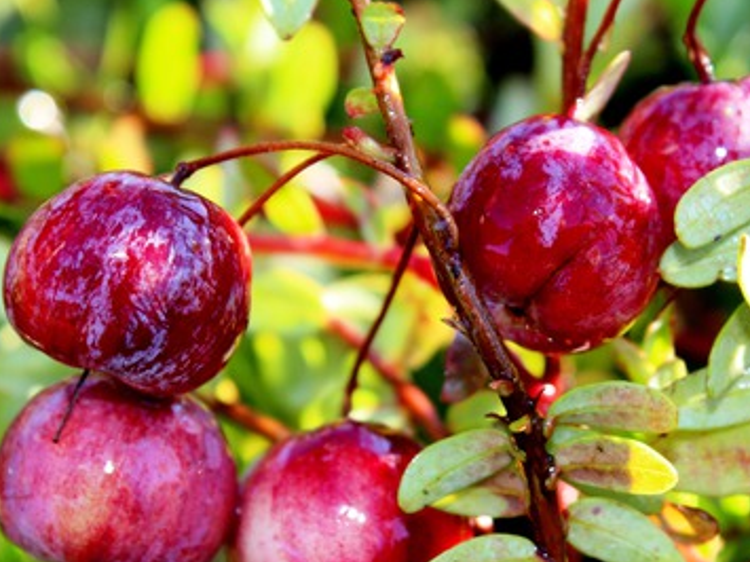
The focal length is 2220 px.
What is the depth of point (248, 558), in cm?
16.1
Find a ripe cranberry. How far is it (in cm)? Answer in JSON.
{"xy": [132, 282], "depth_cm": 15.0}
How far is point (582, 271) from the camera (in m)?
0.145
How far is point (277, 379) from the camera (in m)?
0.201
